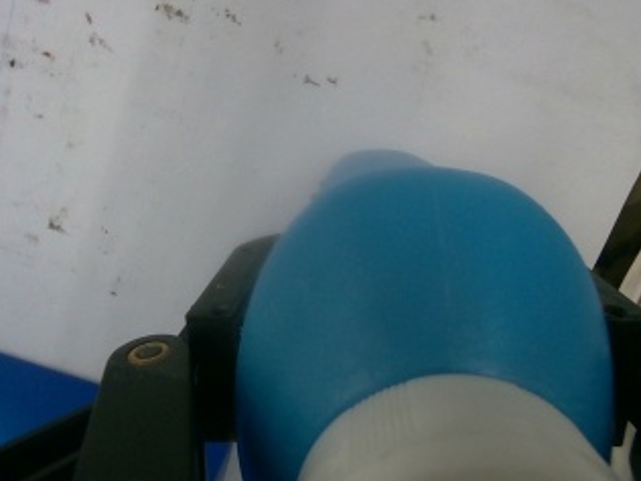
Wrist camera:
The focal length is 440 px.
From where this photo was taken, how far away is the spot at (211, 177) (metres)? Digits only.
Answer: 0.215
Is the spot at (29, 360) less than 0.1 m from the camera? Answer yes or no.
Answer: No.
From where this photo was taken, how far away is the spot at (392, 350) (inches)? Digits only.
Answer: 2.5
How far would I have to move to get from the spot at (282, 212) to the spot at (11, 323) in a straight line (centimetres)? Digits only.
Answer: 15.3
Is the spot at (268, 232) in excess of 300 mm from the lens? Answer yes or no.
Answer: No.
